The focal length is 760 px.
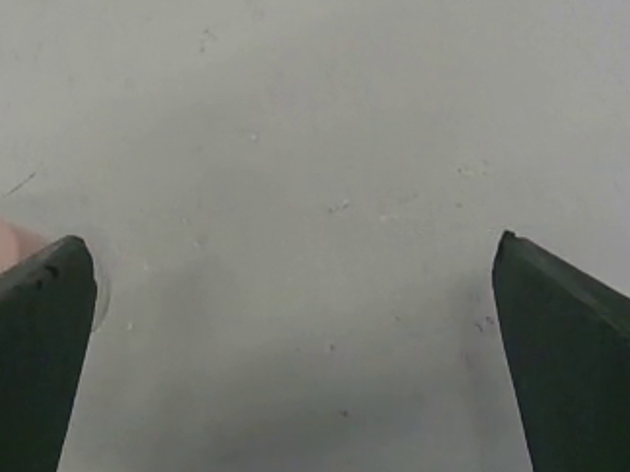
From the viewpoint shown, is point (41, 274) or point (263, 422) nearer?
point (41, 274)

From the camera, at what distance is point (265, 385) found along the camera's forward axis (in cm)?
18.8

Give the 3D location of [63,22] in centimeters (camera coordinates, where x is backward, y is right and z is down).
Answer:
(-22.6, -7.7, -6.6)

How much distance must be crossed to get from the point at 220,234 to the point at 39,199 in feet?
0.177

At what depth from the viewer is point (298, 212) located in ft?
0.651

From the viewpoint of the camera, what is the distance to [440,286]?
0.188 metres

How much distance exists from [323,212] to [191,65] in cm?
6.0

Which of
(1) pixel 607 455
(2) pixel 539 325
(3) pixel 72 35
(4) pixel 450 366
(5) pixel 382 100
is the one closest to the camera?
(1) pixel 607 455

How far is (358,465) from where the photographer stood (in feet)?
0.592

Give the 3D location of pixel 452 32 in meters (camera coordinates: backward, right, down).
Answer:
(-0.206, 0.038, -0.057)

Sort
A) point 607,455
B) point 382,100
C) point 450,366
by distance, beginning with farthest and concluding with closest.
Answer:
point 382,100 → point 450,366 → point 607,455

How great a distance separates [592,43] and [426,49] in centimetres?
4.4

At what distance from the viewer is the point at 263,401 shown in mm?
187

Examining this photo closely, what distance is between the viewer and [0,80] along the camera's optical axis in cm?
22.3

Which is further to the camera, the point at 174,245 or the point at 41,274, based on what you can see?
the point at 174,245

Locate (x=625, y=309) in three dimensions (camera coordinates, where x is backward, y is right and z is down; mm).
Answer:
(-108, 44, 10)

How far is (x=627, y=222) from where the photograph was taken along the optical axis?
0.610ft

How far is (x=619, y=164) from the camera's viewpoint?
0.623 feet

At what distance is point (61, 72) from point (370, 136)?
0.095 m

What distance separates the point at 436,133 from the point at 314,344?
6.3 cm

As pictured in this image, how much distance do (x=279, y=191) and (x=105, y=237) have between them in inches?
1.92

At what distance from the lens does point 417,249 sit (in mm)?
192

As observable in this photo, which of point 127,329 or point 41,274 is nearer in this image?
point 41,274
